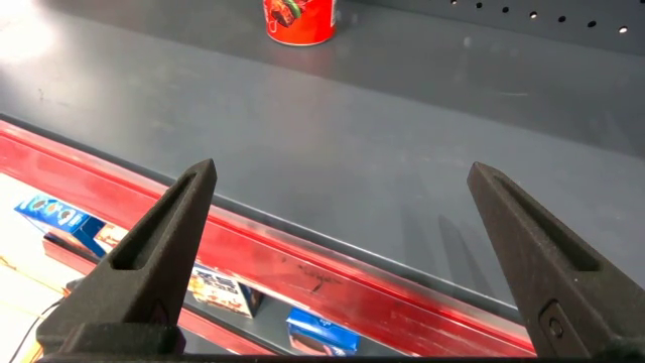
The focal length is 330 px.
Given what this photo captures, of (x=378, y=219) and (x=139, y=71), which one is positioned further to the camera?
(x=139, y=71)

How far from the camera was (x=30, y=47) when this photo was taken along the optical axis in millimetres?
327

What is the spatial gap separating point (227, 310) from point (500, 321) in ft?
1.638

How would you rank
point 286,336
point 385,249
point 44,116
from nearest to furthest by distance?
point 385,249 → point 44,116 → point 286,336

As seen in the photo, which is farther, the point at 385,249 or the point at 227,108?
the point at 227,108

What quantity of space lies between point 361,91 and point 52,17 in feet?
1.173

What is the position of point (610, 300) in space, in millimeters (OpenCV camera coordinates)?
(61, 25, 69)

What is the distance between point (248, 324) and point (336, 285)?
42.0 centimetres

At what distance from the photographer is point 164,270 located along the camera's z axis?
8.2 centimetres

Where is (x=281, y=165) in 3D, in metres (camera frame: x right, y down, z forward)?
(-0.027, -0.012, 0.241)

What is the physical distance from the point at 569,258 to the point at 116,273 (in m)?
0.109

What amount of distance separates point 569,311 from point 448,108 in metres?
0.240

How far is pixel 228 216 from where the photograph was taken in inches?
8.65

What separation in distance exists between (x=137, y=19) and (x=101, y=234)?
0.404 meters

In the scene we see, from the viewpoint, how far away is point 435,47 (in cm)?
34.6

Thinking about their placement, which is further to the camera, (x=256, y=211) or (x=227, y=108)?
(x=227, y=108)

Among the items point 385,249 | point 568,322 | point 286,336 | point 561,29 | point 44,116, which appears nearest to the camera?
point 568,322

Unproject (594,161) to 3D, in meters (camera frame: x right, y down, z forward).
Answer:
(0.213, -0.016, 0.251)

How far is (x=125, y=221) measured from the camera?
251mm

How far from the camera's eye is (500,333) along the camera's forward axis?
0.175 meters

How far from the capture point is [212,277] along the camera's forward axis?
0.496 m

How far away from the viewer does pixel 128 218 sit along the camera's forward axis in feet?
0.820

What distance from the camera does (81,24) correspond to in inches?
14.22
